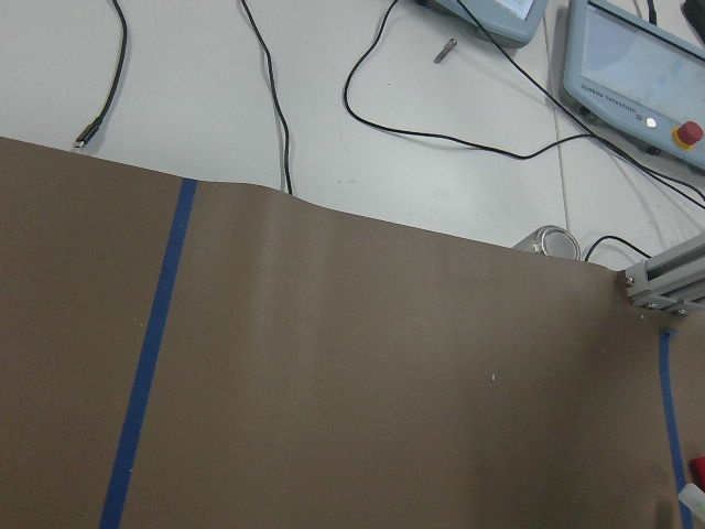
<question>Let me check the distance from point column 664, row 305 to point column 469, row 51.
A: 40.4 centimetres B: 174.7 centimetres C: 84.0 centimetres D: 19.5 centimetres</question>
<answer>A</answer>
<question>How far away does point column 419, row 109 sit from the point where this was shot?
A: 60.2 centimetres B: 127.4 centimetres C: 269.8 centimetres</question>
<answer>A</answer>
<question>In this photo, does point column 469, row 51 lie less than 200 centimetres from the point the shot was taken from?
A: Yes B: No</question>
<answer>A</answer>
